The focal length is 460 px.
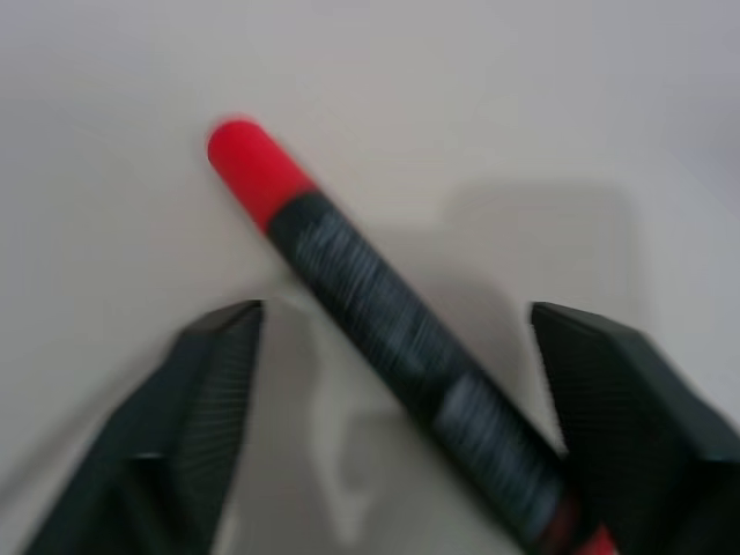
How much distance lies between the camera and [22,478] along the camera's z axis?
0.089 meters

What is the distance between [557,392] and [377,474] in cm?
4.0

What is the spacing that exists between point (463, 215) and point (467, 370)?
4.2cm

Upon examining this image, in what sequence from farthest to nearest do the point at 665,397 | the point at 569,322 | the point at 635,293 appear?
the point at 635,293, the point at 569,322, the point at 665,397

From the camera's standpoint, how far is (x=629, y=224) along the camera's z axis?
0.114 m

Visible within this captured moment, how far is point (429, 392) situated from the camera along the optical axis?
8.4cm

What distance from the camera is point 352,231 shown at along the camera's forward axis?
97 millimetres

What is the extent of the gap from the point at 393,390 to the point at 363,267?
0.081 ft

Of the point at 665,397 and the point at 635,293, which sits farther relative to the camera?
the point at 635,293

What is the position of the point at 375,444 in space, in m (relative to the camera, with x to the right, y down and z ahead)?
(0.001, 0.035, 0.096)

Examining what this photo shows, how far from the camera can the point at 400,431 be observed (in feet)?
0.316

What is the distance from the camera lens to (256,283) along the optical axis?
0.348 ft

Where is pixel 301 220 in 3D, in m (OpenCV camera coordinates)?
(-0.014, -0.012, 0.095)

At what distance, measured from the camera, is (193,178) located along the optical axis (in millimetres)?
112

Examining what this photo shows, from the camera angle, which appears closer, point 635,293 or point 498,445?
point 498,445

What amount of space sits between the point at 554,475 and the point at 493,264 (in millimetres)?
48

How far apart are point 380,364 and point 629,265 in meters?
0.069

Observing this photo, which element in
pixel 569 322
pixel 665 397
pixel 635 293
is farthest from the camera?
pixel 635 293

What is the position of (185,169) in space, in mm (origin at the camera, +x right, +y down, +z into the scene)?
(-46, -27, 113)

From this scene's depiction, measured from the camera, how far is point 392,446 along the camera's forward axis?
0.313 feet

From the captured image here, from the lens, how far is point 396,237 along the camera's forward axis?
110 millimetres

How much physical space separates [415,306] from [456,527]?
45 millimetres

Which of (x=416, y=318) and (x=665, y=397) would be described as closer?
(x=665, y=397)
